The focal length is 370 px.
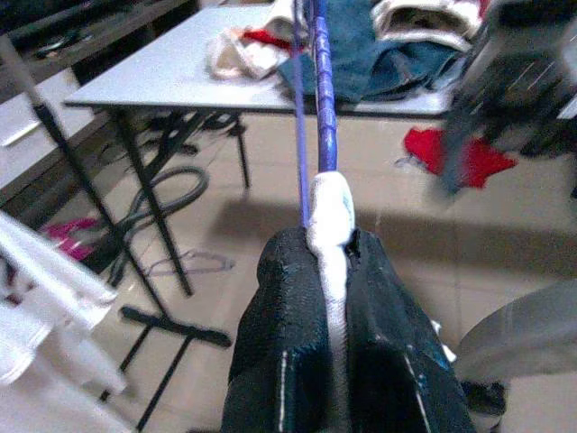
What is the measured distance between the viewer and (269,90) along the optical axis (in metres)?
0.66

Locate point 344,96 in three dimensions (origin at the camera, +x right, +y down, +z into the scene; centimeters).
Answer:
(8.0, -18.2, 55.7)

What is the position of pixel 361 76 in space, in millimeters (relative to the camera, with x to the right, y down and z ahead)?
(106, -216, 562)

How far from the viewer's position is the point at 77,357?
64.1 centimetres

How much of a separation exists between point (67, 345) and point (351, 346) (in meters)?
0.70

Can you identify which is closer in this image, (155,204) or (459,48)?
(459,48)

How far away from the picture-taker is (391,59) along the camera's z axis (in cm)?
58.0

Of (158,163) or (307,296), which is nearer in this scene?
(307,296)

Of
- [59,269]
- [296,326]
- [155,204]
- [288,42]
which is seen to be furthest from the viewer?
[155,204]

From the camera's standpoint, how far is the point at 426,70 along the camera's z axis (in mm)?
578

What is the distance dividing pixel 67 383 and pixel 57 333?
0.11m

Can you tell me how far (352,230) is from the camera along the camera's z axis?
86 mm

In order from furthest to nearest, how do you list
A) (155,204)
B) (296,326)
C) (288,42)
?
(155,204) → (288,42) → (296,326)

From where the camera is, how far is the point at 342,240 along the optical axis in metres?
0.08

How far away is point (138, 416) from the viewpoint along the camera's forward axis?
3.053ft

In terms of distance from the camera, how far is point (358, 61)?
578mm

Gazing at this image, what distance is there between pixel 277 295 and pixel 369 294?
0.054ft

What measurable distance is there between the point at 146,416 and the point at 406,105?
3.086ft

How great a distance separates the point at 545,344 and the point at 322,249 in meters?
0.54

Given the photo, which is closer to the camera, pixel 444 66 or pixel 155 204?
pixel 444 66

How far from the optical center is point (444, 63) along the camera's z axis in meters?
0.59

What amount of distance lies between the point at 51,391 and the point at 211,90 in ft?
1.90

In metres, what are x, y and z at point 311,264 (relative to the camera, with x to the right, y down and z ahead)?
(0.004, 0.010, 0.075)
